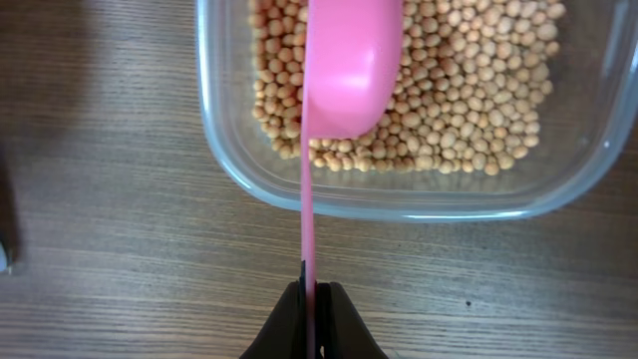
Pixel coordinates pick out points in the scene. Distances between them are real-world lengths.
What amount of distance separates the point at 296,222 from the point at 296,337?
14.5cm

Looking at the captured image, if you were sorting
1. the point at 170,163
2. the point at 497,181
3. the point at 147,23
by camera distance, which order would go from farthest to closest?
1. the point at 170,163
2. the point at 147,23
3. the point at 497,181

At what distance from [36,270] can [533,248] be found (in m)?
0.34

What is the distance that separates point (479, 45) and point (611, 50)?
0.152 ft

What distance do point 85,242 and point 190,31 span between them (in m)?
0.15

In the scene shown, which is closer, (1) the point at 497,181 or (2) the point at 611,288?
(1) the point at 497,181

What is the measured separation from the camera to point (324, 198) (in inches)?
5.08

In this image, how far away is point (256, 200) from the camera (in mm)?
206

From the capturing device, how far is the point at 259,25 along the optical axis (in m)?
0.14

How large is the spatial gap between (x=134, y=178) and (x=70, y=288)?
0.10 metres

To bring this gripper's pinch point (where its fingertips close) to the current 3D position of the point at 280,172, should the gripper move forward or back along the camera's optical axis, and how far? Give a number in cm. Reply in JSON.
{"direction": "forward", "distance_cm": 4.4}

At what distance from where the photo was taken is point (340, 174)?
150 mm

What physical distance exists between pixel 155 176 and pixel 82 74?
0.230ft

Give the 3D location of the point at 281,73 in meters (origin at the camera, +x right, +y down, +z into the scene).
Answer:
(-0.016, -0.050, 0.152)

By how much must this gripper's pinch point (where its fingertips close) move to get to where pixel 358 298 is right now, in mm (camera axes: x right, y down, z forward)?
(30, 48, 130)

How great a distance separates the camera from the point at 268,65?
5.93 inches

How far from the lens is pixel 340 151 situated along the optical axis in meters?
0.16

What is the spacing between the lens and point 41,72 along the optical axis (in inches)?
7.28

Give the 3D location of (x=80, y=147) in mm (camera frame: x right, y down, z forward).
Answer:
(-145, -20, 197)

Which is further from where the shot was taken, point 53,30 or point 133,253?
point 133,253

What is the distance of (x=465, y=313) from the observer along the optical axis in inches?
8.94

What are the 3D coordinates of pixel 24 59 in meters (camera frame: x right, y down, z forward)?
(-0.167, -0.068, 0.183)

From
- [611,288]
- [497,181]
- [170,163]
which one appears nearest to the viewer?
[497,181]

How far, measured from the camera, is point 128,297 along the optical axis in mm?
226

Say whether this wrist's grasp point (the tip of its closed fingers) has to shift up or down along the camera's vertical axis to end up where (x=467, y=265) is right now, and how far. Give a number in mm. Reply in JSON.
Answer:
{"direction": "down", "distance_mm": 24}

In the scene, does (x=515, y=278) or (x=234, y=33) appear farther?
(x=515, y=278)

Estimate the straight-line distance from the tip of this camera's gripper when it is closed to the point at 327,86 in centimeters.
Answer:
6.8
